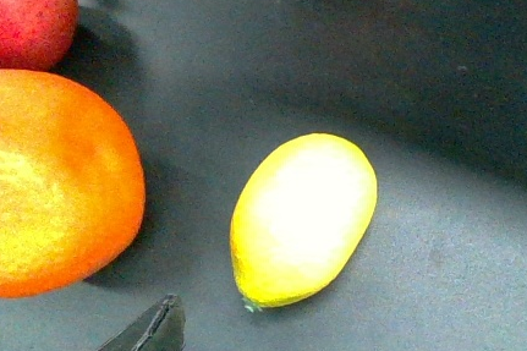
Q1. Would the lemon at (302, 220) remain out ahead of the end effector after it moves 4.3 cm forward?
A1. Yes.

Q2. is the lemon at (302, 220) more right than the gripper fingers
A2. No.

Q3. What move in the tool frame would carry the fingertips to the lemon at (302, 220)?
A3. The gripper should go 2.2 cm left, 3.6 cm down and 9.5 cm forward.

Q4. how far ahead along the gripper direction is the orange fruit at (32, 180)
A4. About 8.0 cm along the axis.

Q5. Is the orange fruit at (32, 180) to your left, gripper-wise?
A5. Yes.

